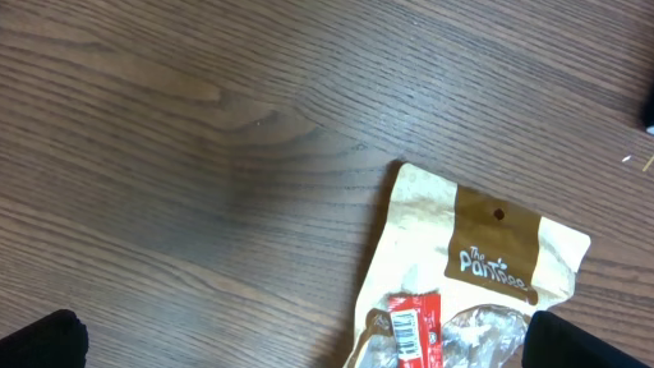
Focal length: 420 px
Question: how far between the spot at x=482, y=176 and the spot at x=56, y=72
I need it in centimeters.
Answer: 29.4 cm.

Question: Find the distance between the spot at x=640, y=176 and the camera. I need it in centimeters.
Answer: 30.3 cm.

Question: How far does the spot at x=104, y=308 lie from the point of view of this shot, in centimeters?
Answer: 29.3 cm.

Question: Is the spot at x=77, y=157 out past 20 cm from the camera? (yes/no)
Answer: Yes.

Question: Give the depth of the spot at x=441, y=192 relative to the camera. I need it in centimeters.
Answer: 27.6 cm.

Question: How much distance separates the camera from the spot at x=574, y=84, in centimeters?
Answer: 28.7 cm.

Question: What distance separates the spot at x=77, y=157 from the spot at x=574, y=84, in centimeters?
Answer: 33.8 cm.

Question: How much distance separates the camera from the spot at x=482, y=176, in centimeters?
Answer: 29.4 cm.

